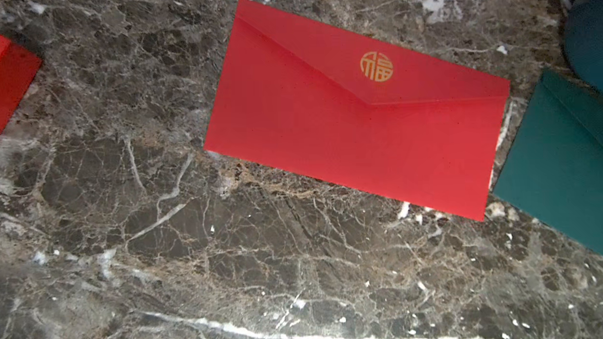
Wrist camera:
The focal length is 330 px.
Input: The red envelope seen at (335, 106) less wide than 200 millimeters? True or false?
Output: true
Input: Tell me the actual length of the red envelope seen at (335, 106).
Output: 219 millimeters
